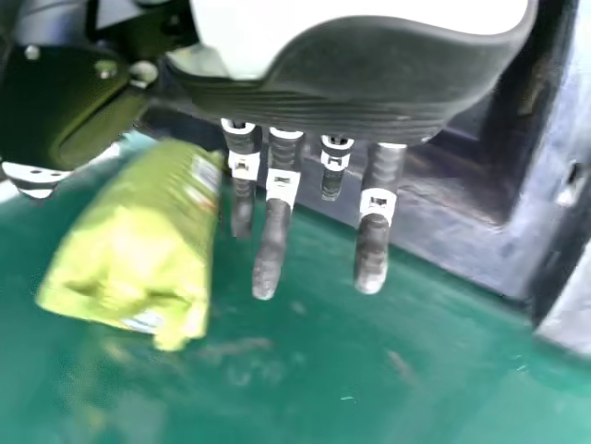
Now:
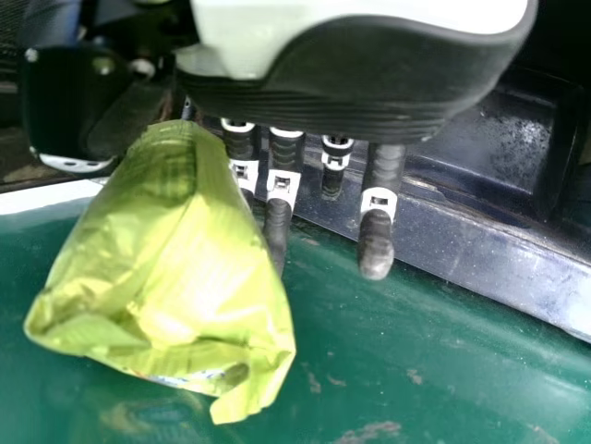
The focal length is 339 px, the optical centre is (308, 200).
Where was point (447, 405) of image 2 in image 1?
[314, 328]
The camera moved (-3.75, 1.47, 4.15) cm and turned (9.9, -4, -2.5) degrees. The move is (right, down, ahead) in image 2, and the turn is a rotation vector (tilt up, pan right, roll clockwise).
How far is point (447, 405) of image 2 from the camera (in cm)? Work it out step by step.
Match in image 1: (314, 328)
Lens distortion: too large to triangulate
Estimated depth: about 9.5 cm
